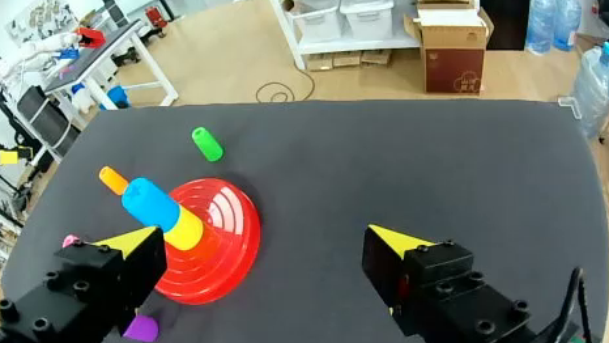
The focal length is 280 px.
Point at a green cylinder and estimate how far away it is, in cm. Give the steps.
Position in the image: (208, 145)
Opposite edges: (195, 128), (218, 158)
Size in the image = sqrt((218 - 195)^2 + (158 - 128)^2) = 38 px
Actual size: about 5.8 cm
Depth = focal length * actual size / size in the image = 280 * 5.8 / 38 = 42.7 cm
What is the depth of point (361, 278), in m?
0.234
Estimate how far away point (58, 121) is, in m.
1.736
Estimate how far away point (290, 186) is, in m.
0.341
